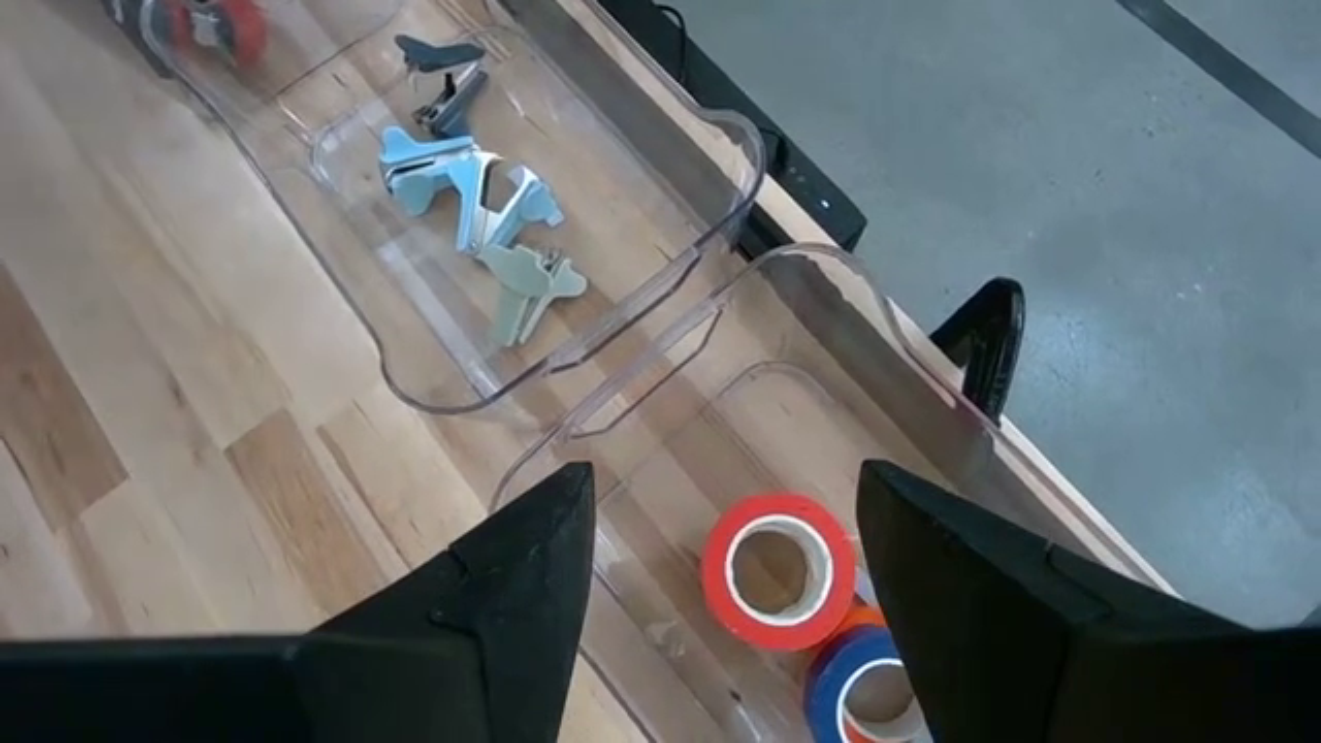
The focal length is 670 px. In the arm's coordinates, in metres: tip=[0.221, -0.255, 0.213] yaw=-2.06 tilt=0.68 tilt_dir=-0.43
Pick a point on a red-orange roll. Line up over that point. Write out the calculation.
Red-orange roll: at (779, 568)
Going straight down, the gripper lands at: (718, 549)
Offset right in the picture ≈ 0.029 m
Offset up in the picture ≈ -0.006 m
Picture right, in the arm's axes = (cos(yaw), sin(yaw)) = (cos(-2.06), sin(-2.06)) = (-0.470, -0.883)
Picture up, in the arm's axes = (-sin(yaw), cos(yaw)) = (0.883, -0.470)
Move = offset right × picture right + offset up × picture up = 0.029 × (-0.470, -0.883) + (-0.006) × (0.883, -0.470) = (-0.019, -0.023) m
Goal = tip + move = (0.221, -0.255) + (-0.019, -0.023) = (0.202, -0.278) m
Length of the move = √((-0.019)² + (-0.023)²) = 0.030 m
Lined up before the move (within 0.02 m)? 0.030 ≥ 0.02, so no
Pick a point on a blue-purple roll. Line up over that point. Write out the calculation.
Blue-purple roll: at (878, 692)
Going straight down, the gripper lands at: (718, 549)
Offset right in the picture ≈ 0.069 m
Offset up in the picture ≈ -0.057 m
Picture right, in the arm's axes = (cos(yaw), sin(yaw)) = (cos(-2.06), sin(-2.06)) = (-0.470, -0.883)
Picture up, in the arm's axes = (-sin(yaw), cos(yaw)) = (0.883, -0.470)
Move = offset right × picture right + offset up × picture up = 0.069 × (-0.470, -0.883) + (-0.057) × (0.883, -0.470) = (-0.083, -0.034) m
Goal = tip + move = (0.221, -0.255) + (-0.083, -0.034) = (0.138, -0.289) m
Length of the move = √((-0.083)² + (-0.034)²) = 0.090 m
Lined up before the move (within 0.02 m)? 0.090 ≥ 0.02, so no
